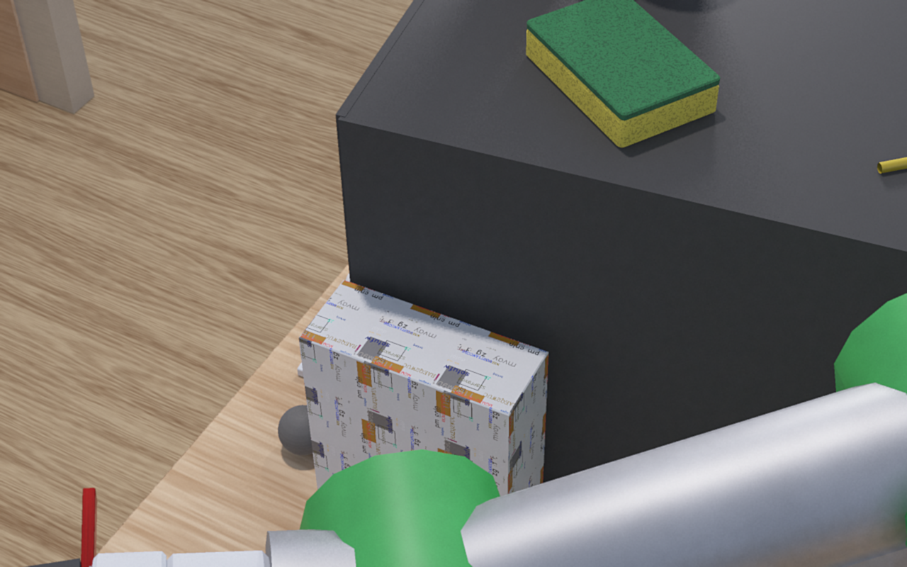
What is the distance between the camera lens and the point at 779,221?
2.982 ft

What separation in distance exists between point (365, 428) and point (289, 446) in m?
0.15

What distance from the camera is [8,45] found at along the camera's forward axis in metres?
2.83

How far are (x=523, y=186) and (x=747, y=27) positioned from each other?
210 millimetres

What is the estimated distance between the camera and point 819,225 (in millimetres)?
906

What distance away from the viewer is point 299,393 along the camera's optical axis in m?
1.27

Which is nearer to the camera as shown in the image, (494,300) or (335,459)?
(494,300)

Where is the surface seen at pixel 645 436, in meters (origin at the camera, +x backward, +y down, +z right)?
(-1.084, 0.108, 0.135)

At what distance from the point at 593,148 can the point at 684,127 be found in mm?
61

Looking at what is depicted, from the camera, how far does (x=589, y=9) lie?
1.01 m

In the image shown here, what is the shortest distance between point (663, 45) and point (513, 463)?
293 millimetres

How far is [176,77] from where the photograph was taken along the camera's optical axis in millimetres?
2949

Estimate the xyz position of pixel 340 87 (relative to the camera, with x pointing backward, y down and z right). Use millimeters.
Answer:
(-2920, -371, -214)

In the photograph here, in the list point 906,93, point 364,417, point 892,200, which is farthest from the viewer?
point 364,417

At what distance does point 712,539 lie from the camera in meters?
0.69

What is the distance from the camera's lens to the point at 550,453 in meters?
1.14

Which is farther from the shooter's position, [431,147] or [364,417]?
[364,417]

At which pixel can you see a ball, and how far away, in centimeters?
(295, 431), 119.6 centimeters
